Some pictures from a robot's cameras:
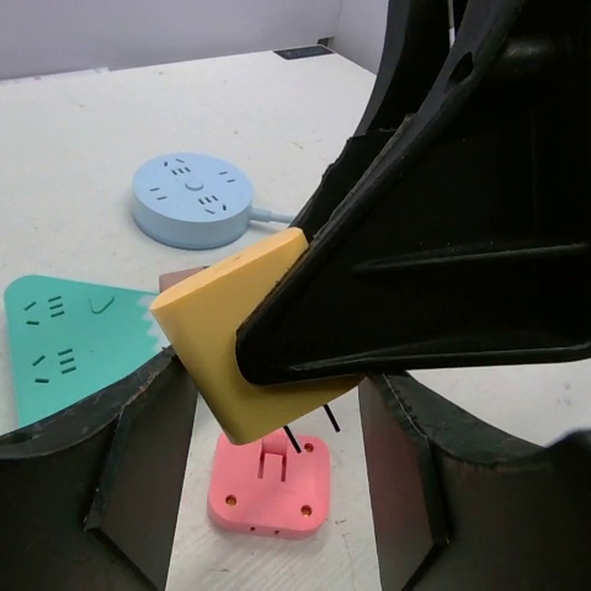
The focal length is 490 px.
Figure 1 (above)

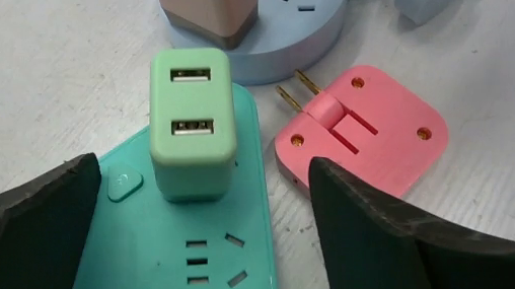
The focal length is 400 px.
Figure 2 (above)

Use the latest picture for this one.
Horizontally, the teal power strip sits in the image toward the left.
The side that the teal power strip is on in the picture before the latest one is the left.
